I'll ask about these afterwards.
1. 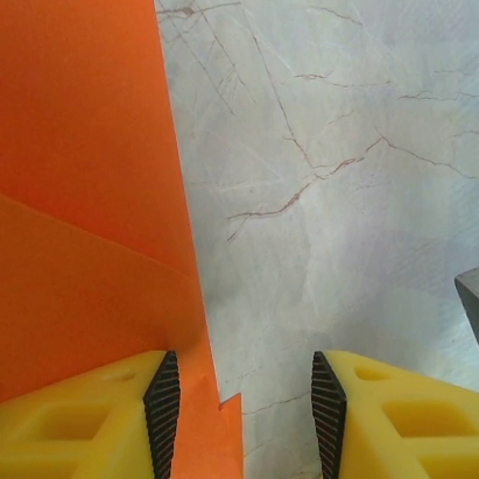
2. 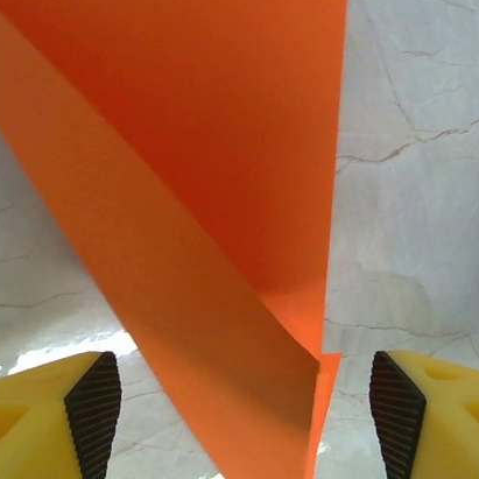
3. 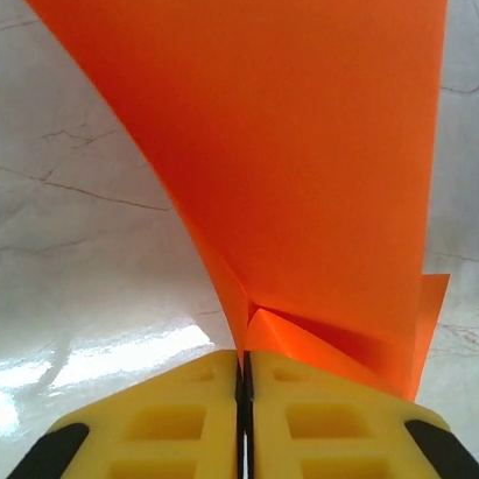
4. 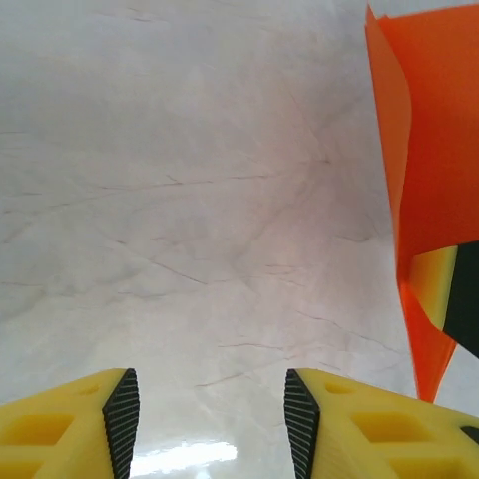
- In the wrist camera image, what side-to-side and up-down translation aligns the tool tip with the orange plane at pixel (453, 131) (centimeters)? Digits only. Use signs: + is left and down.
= (-11.0, -4.0)
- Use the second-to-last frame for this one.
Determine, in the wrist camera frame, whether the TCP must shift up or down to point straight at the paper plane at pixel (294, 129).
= up
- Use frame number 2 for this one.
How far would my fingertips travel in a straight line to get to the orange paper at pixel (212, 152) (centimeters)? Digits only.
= 5.3
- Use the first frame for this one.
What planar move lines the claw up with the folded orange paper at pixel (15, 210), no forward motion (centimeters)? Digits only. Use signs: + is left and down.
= (3.7, -3.9)
